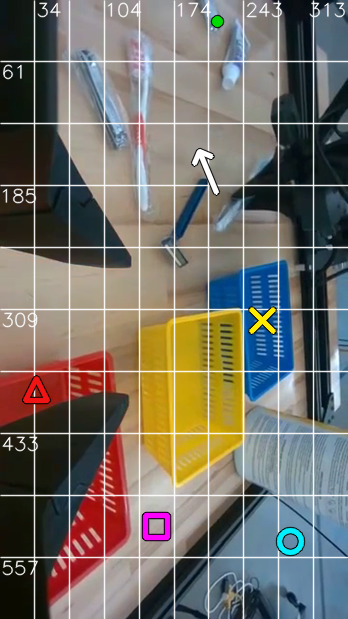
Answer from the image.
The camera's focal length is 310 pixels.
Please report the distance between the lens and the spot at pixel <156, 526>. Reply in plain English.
Around 339 mm.
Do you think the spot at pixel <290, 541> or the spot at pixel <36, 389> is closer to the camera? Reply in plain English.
The spot at pixel <36, 389>, it seems.
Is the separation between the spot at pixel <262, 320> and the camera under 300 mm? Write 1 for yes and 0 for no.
0
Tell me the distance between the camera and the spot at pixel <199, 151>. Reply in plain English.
370 mm from the camera.
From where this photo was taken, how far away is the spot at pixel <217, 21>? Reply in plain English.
That's 381 mm.
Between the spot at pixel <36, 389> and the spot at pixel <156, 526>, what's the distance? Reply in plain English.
That's roughly 220 mm.
